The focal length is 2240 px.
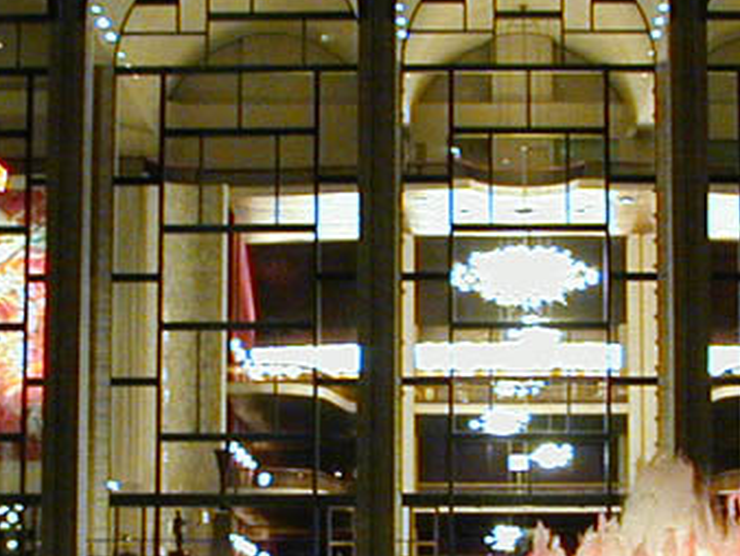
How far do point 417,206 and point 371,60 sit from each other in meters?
4.24

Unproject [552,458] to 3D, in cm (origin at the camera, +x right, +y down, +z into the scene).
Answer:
(399, 395, 4871)

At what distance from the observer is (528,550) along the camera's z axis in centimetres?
4762

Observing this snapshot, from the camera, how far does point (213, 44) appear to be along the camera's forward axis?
51.0 m

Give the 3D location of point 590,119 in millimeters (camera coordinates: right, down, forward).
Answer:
(4935, -3572, 50125)

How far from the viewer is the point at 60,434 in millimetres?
46460

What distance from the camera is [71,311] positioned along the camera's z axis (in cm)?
4675

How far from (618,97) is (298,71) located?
7.28 meters

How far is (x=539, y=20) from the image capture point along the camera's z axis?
50.6 meters

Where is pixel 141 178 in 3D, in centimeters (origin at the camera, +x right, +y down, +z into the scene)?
(-500, -218, 4984)

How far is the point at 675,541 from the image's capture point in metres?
25.8

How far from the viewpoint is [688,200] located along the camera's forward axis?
152ft

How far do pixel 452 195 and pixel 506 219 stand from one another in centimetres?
136

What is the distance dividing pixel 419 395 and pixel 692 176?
7.95 metres

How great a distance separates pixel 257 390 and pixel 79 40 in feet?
27.4

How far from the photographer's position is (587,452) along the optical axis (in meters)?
48.8

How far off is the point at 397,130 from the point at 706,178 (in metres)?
6.53

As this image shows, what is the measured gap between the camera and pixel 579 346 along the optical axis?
49202 millimetres
